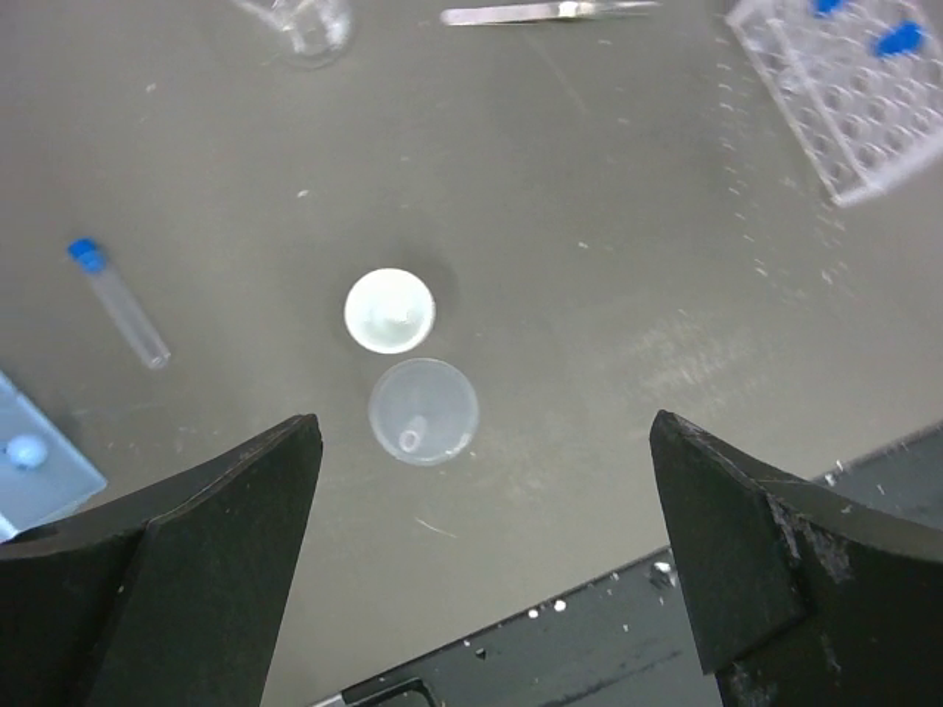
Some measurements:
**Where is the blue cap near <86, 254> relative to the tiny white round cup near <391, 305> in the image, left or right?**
left

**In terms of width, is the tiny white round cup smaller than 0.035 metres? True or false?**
false

